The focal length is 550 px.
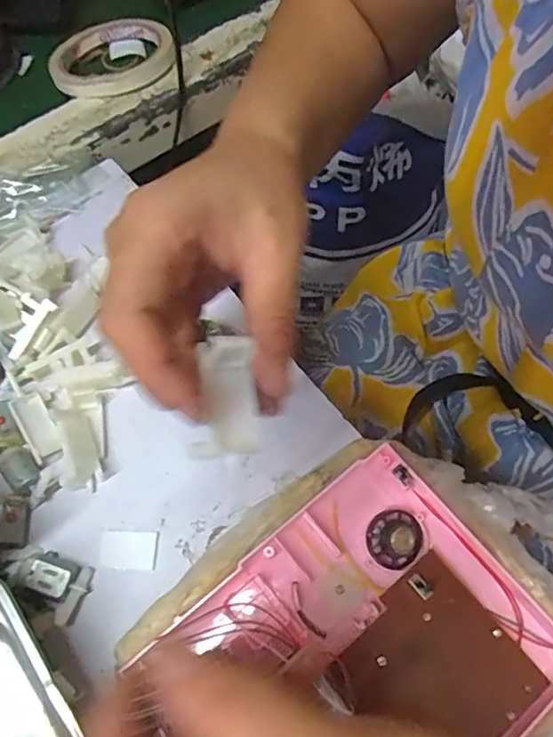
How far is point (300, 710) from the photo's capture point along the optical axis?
0.433 feet

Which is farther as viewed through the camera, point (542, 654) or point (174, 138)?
point (174, 138)

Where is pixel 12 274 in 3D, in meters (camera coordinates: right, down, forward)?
(-0.170, -0.060, 0.357)

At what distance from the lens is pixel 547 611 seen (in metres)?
0.247

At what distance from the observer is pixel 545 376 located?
0.308m

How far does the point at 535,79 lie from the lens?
0.688 ft

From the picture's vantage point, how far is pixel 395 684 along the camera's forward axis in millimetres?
234

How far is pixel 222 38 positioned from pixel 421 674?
0.480 m

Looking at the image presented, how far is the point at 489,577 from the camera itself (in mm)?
263

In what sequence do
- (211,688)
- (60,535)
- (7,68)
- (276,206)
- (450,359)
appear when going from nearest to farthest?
(211,688) → (276,206) → (60,535) → (450,359) → (7,68)

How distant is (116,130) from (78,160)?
0.042 m

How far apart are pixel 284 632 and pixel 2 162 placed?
1.218 ft

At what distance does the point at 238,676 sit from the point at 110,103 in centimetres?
42.1

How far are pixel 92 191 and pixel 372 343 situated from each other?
23.7cm

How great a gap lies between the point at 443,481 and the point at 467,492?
15mm

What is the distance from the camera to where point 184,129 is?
463mm

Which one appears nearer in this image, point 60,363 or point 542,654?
point 542,654

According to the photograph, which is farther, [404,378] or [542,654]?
[404,378]

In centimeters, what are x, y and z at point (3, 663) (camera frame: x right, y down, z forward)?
(-13.4, 14.4, 26.6)

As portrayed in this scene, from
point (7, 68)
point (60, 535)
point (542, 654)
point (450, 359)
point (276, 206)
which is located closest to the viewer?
point (276, 206)

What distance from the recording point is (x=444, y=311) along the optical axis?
401mm

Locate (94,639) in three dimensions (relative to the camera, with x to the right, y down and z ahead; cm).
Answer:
(-9.4, 14.0, 28.1)

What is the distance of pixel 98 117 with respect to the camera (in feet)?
1.400
